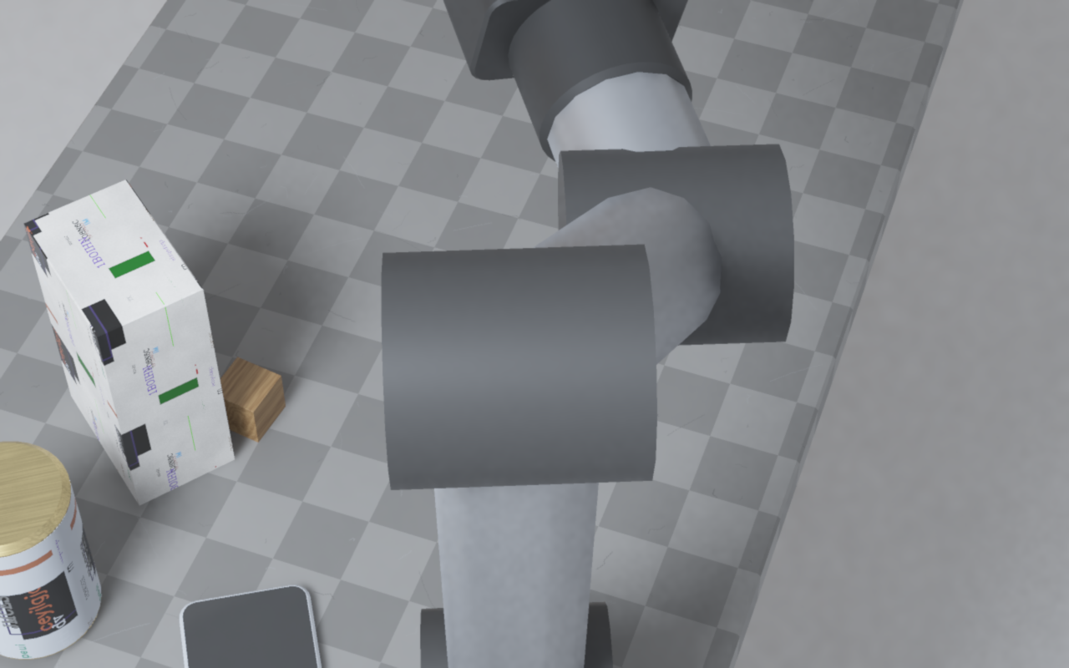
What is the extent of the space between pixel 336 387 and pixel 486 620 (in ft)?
1.389

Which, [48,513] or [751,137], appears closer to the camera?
[48,513]

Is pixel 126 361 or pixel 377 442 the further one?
pixel 377 442

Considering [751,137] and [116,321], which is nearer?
[116,321]

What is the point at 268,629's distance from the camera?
3.869 feet

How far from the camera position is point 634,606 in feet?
3.931

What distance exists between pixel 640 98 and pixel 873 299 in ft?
4.727

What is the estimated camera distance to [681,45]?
1.486 m

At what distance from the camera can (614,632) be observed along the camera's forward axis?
3.896ft

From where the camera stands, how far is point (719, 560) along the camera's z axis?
121.8 cm

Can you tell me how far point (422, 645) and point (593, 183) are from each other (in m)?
0.274

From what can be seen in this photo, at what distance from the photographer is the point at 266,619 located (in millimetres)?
1183

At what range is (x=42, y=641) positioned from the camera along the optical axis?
45.71 inches

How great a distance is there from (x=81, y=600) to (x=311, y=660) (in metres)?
0.129

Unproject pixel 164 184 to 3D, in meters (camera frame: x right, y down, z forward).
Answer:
(-0.243, -0.098, 1.402)

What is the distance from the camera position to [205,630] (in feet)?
3.867

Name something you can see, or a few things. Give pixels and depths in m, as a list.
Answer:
- block [251, 398]: 1.252 m

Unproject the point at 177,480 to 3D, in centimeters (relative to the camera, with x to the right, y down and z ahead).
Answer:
(-20.8, 8.5, 124.4)
